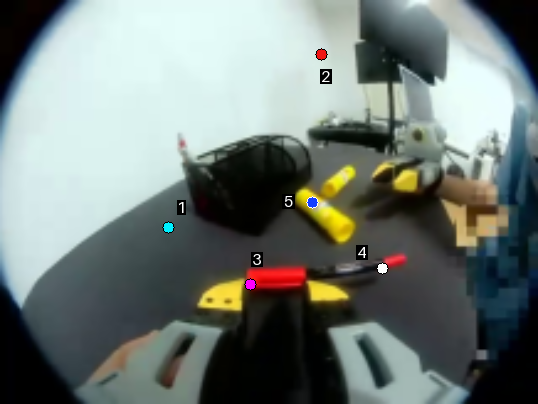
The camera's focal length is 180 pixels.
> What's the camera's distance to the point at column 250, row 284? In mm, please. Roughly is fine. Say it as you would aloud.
one hundred twenty-two millimetres
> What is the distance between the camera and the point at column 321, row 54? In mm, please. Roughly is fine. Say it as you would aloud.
one thousand three hundred thirty millimetres
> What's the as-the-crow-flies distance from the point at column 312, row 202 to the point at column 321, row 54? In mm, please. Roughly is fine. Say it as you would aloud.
one thousand nine hundred eleven millimetres
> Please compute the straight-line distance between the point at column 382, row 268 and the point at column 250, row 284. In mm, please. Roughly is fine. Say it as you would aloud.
one hundred nineteen millimetres
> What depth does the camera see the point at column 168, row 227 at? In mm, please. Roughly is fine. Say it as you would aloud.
two hundred eighty-four millimetres
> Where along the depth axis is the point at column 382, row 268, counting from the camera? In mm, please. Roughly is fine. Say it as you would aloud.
one hundred thirty-three millimetres
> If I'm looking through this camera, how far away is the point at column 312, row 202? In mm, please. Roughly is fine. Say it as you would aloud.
two hundred fifty-six millimetres
